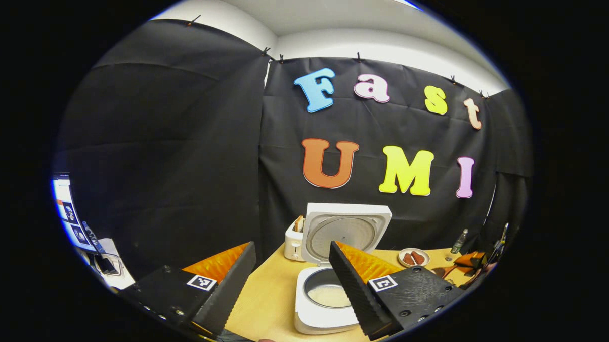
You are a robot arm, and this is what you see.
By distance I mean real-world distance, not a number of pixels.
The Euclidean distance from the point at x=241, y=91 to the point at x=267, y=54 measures 43 cm.
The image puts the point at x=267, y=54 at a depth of 78 cm.
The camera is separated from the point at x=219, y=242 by 67 cm.
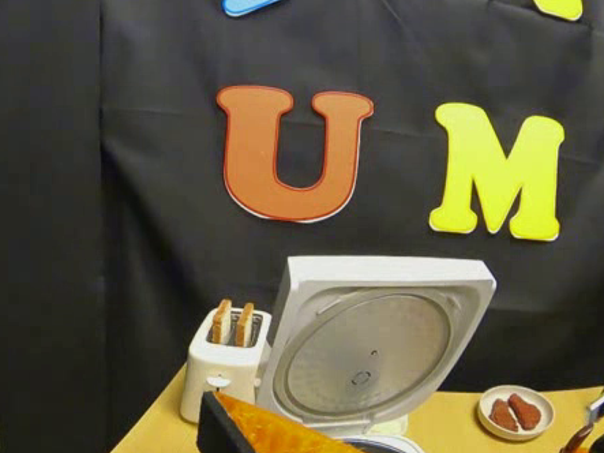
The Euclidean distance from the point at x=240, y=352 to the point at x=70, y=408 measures 53 cm.
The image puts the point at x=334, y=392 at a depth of 44 cm.
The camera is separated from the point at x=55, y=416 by 76 cm.
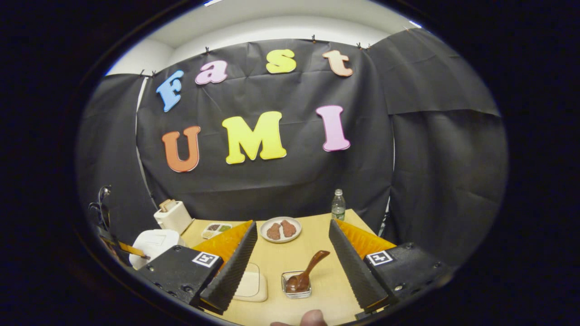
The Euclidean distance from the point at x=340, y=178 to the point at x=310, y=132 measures 37 cm.
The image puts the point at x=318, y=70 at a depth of 77 cm.
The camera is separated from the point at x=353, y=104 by 79 cm.
